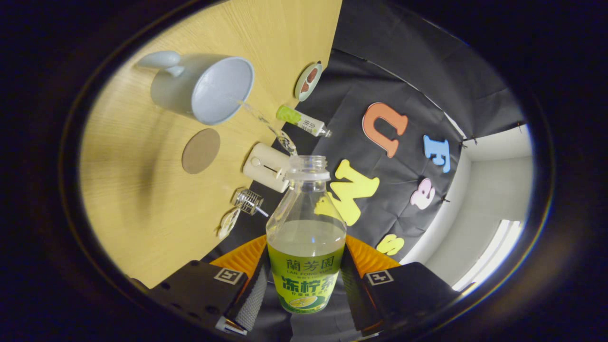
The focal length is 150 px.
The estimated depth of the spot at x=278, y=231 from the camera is 9.9 centimetres.
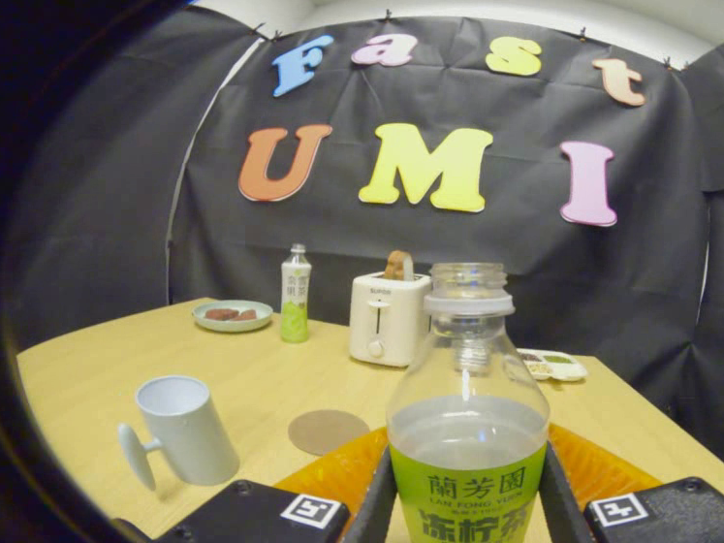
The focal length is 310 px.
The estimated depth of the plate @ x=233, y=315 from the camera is 70.6 centimetres.
